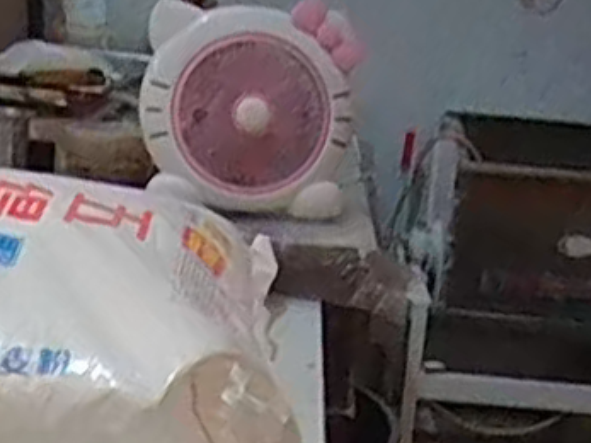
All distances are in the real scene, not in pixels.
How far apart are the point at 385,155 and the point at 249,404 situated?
6.902ft

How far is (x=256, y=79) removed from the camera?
51.10 inches

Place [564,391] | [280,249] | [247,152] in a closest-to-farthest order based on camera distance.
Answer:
[280,249] < [247,152] < [564,391]

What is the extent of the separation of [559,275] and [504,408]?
1.037ft

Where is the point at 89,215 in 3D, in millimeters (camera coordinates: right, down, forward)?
(-179, -5, 883)

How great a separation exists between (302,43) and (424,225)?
4.126ft

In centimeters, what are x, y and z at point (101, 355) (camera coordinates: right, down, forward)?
(-14.2, 9.8, 74.3)

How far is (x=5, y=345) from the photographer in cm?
74.1

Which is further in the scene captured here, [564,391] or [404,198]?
[404,198]

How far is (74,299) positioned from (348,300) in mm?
470

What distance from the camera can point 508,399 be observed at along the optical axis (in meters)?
2.103

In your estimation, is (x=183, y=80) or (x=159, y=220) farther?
(x=183, y=80)

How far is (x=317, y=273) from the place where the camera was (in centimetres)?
116.6

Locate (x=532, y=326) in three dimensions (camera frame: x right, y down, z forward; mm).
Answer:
(495, 219, 2095)

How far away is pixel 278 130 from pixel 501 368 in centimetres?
102.2

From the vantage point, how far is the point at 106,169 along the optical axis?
1317 mm

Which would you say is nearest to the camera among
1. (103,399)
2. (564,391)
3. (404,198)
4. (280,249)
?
(103,399)

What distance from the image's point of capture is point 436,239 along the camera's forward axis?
2.433m

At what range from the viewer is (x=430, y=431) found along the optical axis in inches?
102.38

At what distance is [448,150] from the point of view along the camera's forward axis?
2398mm

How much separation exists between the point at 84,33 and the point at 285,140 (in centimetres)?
139.9

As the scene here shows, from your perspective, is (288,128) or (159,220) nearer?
(159,220)

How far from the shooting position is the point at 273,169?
1.295 meters
